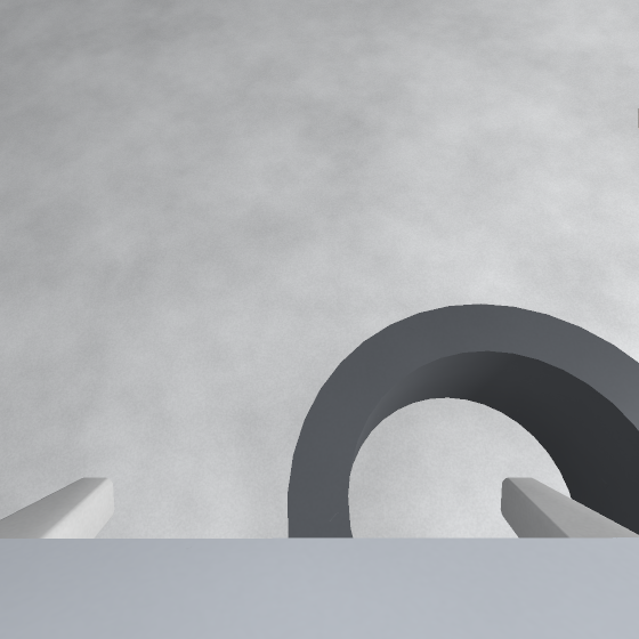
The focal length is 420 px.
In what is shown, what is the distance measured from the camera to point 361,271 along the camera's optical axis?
0.602 feet

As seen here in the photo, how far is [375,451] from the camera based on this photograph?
0.491 ft

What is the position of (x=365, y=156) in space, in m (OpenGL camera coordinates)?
(0.024, 0.084, -0.213)

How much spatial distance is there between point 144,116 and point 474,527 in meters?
0.257

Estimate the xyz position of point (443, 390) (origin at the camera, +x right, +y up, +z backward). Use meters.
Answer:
(0.044, -0.025, -0.148)

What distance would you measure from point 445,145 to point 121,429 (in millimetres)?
201

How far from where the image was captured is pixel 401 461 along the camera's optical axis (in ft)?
0.485

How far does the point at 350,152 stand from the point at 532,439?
6.21 inches

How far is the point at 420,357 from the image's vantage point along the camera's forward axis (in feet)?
0.374

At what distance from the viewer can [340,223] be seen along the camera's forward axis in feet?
0.642

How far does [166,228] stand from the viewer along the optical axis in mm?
199

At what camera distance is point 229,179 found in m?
0.211

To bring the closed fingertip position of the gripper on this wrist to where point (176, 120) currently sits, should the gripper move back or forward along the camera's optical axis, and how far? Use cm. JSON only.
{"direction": "forward", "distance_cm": 13.3}

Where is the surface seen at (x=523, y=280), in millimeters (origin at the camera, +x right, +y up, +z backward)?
(87, 17, -177)

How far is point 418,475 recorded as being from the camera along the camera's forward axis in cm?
14.6

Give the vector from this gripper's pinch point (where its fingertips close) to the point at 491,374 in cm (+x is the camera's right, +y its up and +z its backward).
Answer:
(5.6, 2.5, -3.0)

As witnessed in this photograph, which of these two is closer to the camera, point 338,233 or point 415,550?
point 415,550

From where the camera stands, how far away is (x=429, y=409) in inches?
6.12

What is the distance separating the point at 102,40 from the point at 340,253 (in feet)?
0.752

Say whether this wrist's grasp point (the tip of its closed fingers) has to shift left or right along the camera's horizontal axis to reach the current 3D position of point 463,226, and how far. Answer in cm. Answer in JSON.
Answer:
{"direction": "right", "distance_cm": 6.9}

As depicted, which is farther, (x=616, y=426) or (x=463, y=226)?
(x=463, y=226)

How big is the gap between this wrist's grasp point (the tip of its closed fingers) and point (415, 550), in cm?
6.4

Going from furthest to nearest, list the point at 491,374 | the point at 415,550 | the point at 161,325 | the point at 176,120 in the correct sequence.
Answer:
the point at 176,120 → the point at 161,325 → the point at 491,374 → the point at 415,550

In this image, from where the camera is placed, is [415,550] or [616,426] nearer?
[415,550]

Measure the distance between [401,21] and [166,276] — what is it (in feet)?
0.729

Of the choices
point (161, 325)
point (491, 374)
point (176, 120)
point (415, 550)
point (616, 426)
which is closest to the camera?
point (415, 550)

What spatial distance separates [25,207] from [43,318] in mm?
70
